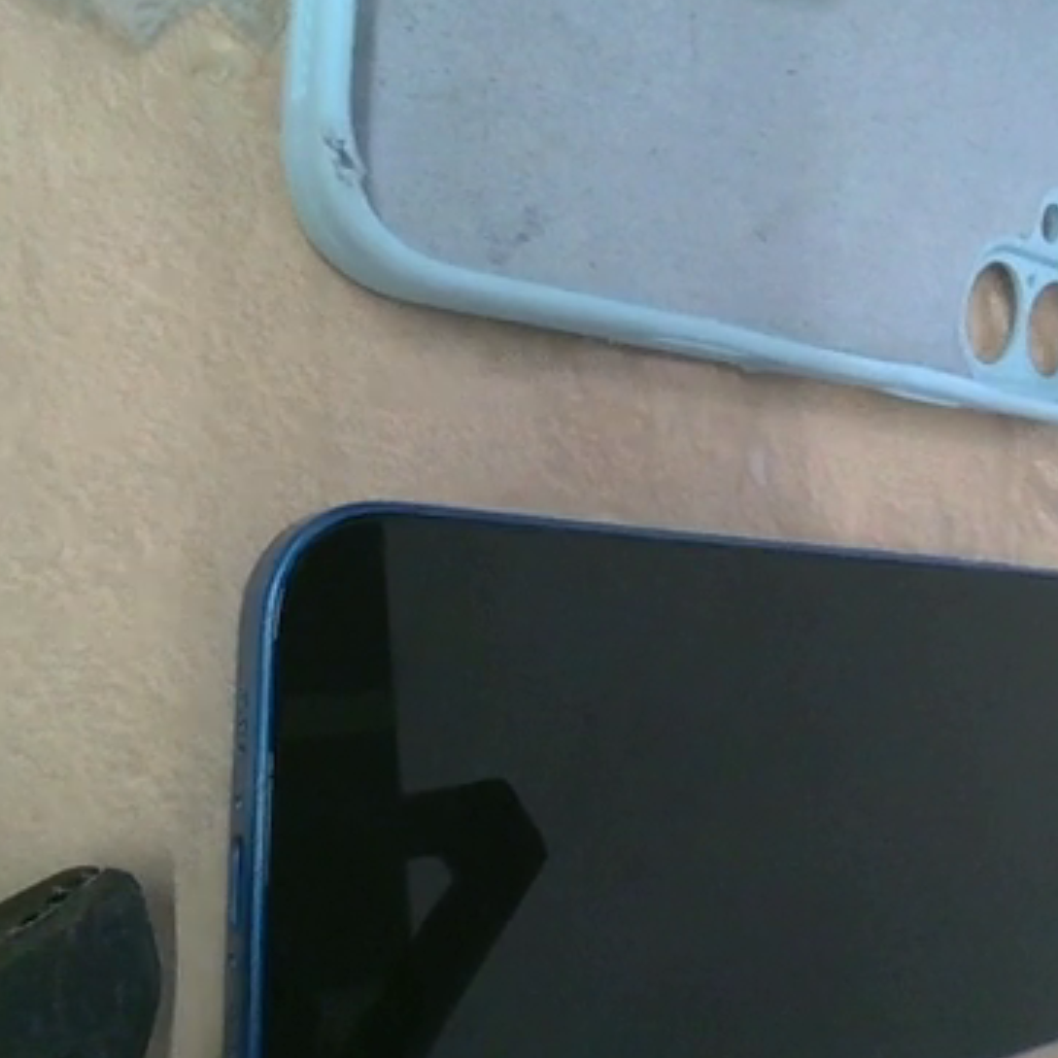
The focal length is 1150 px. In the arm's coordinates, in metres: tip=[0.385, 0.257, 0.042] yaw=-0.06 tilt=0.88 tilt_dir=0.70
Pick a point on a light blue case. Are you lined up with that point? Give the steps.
Light blue case: at (566, 118)
Going straight down, the gripper lands at: (494, 893)
Gap right in the image ≈ 0.009 m
Gap up in the image ≈ 0.085 m
Image right, in the arm's axes = (cos(yaw), sin(yaw)) = (cos(-0.06), sin(-0.06)) = (0.998, -0.060)
Image up, in the arm's axes = (-sin(yaw), cos(yaw)) = (0.060, 0.998)
Move = gap right × image right + gap up × image up = 0.009 × (0.998, -0.060) + 0.085 × (0.060, 0.998) = (0.014, 0.084) m
Goal = tip + move = (0.385, 0.257) + (0.014, 0.084) = (0.399, 0.341) m
Length of the move = √(0.014² + 0.084²) = 0.085 m
Lined up (within 0.02 m)? 0.085 ≥ 0.02, so no
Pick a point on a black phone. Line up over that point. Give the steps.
Black phone: at (657, 852)
Going straight down, the gripper lands at: (494, 893)
Gap right in the image ≈ 0.020 m
Gap up in the image ≈ 0.002 m
Image right, in the arm's axes = (cos(yaw), sin(yaw)) = (cos(-0.06), sin(-0.06)) = (0.998, -0.060)
Image up, in the arm's axes = (-sin(yaw), cos(yaw)) = (0.060, 0.998)
Move = gap right × image right + gap up × image up = 0.020 × (0.998, -0.060) + 0.002 × (0.060, 0.998) = (0.020, 0.001) m
Goal = tip + move = (0.385, 0.257) + (0.020, 0.001) = (0.405, 0.258) m
Length of the move = √(0.020² + 0.001²) = 0.02002 m
Lined up already (within 0.02 m)? 0.02002 ≥ 0.02, so no
